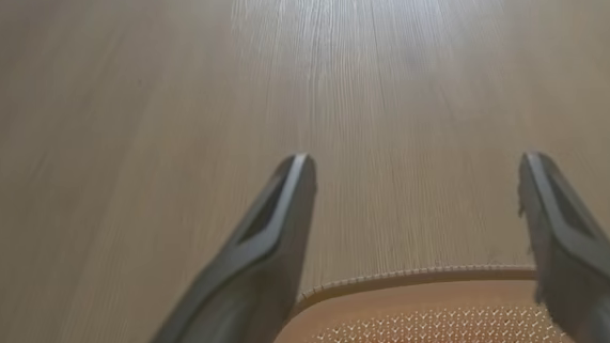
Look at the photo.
Note to self: check how much farther point (264, 113) is from the camera than point (134, 246). Give it in meters. Digits only.
Answer:
0.127
From the camera's point of view, how much farther is point (88, 55) than point (29, 238)? Give it in meters. Digits only.
Answer:
0.250
Please report how much more distance separates the camera from point (44, 172) than from the basket at pixel (413, 294). Give it in meters. Digits only.
Answer:
0.348
